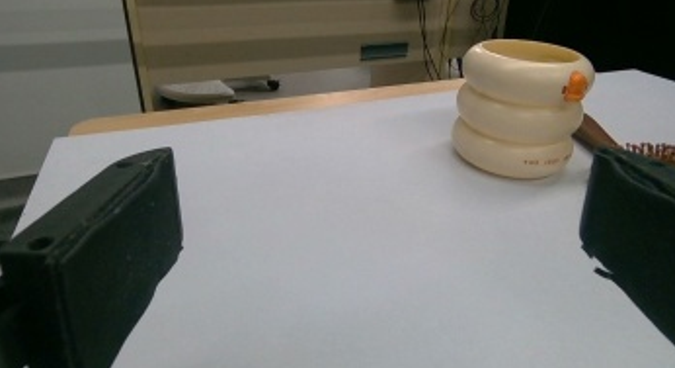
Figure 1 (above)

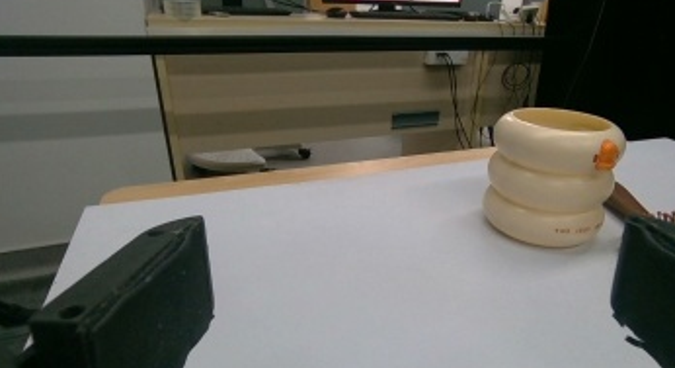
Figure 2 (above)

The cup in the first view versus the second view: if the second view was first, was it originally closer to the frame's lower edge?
Yes

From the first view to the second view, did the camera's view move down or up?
Up

